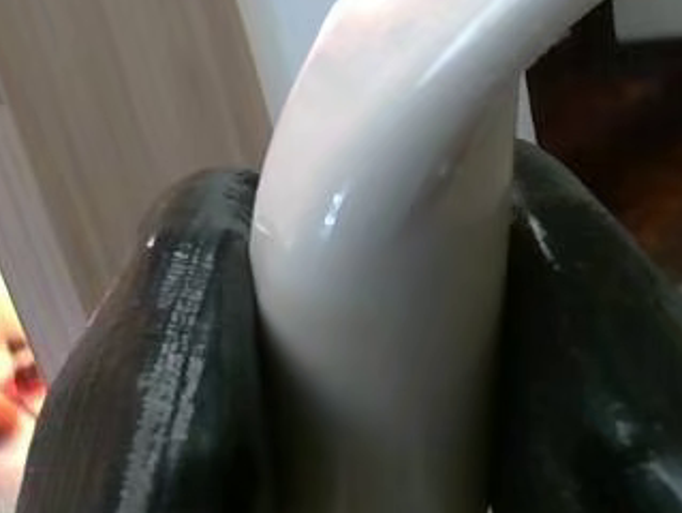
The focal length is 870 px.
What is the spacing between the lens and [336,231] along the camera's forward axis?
0.06 metres

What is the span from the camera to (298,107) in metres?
0.07

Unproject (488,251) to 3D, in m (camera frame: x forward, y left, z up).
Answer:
(0.064, -0.010, 0.001)

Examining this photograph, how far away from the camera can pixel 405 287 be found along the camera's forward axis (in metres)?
0.06

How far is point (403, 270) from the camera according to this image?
0.06m

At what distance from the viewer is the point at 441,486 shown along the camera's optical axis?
75 mm

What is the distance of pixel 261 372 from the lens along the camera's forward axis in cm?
6.9

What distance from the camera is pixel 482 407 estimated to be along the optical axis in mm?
71

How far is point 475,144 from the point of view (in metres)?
0.06

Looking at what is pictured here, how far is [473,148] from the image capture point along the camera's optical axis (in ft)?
0.20
